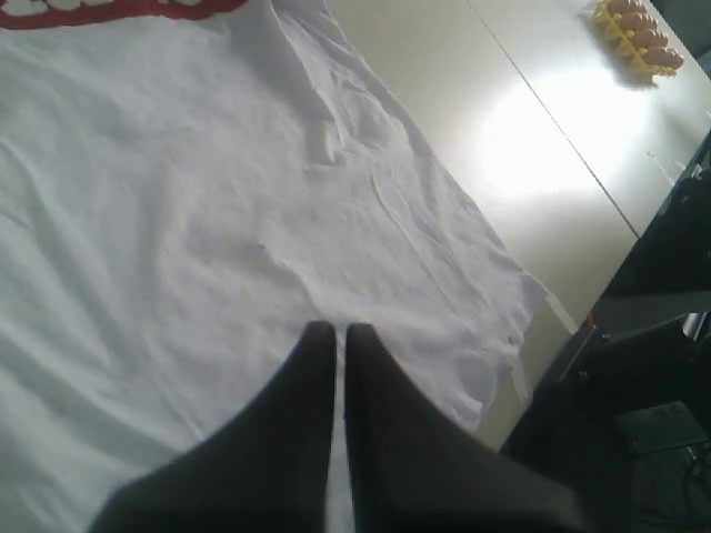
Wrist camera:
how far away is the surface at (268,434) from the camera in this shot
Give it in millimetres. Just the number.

70

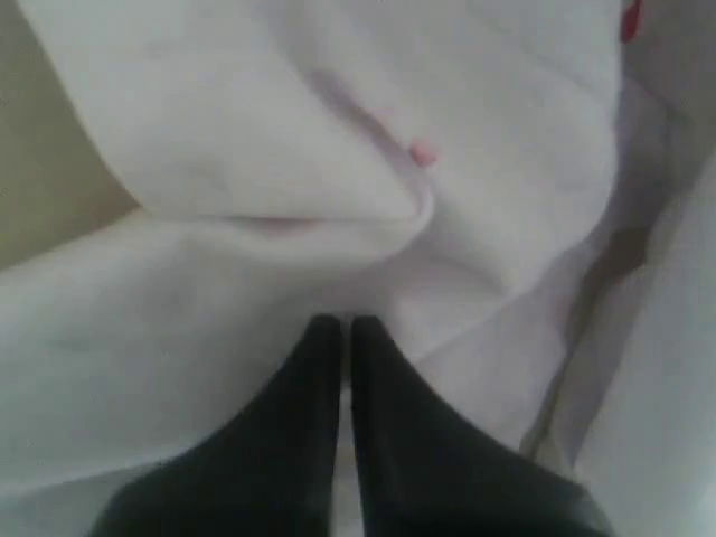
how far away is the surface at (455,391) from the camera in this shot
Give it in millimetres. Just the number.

145

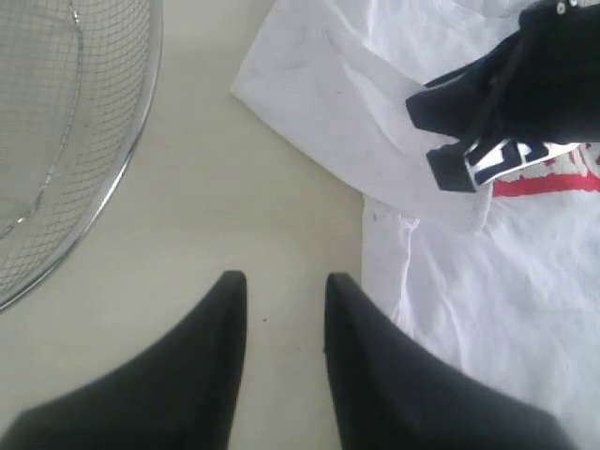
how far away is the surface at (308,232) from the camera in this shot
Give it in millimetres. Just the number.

304

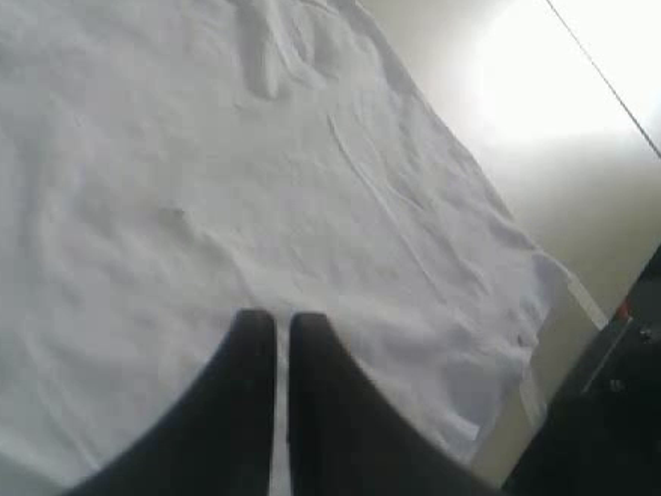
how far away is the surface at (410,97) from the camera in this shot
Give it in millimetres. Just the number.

538

